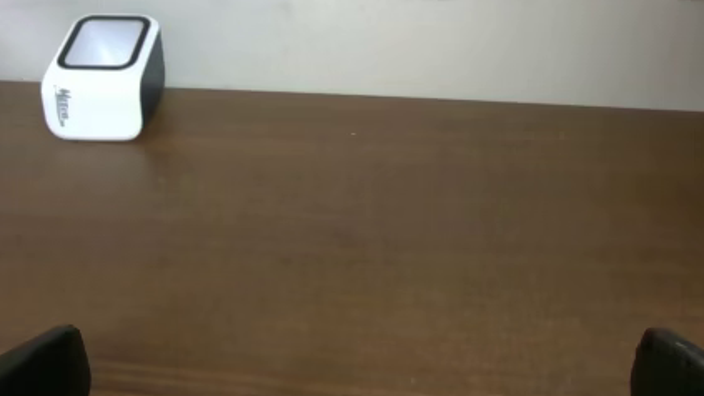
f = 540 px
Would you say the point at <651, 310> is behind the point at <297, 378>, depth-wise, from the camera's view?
Yes

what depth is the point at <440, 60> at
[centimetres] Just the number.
60.2

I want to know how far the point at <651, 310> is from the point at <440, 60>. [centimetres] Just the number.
35.1

